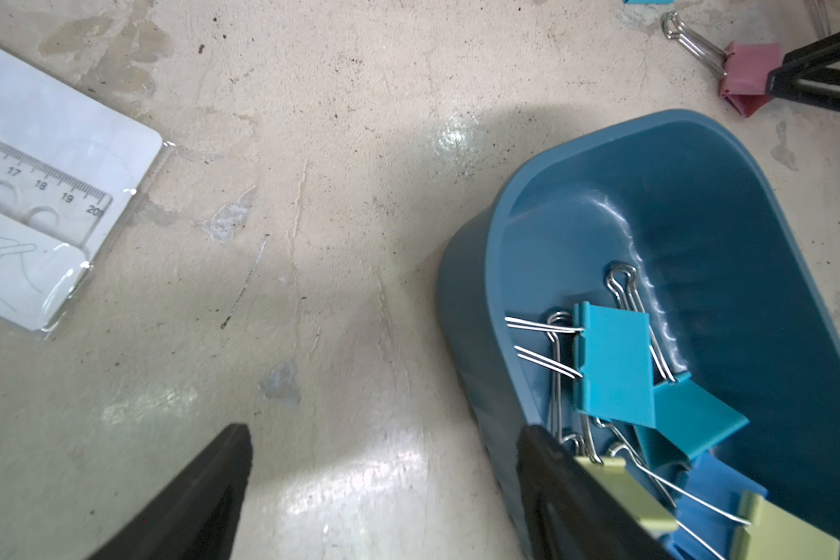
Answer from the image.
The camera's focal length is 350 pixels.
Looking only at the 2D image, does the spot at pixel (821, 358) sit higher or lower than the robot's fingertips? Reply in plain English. The spot at pixel (821, 358) is higher in the 2D image.
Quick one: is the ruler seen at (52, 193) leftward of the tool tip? yep
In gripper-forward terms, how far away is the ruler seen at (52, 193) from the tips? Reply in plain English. The forward distance from the fingertips along the gripper's pointing direction to the ruler seen at (52, 193) is 2.3 inches.
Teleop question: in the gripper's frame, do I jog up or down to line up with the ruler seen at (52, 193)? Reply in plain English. In the end effector's frame, pointing straight at the ruler seen at (52, 193) requires the gripper to move up.
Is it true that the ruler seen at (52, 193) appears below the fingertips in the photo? Nope.
